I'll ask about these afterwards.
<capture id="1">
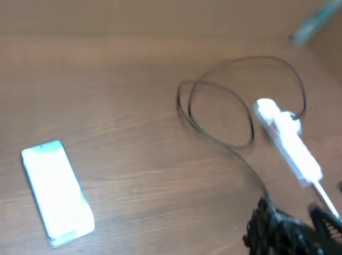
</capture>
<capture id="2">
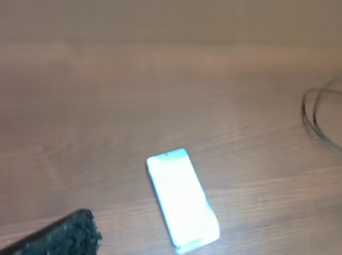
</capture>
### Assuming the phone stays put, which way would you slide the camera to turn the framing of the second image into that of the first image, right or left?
Right

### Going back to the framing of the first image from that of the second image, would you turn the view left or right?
Right

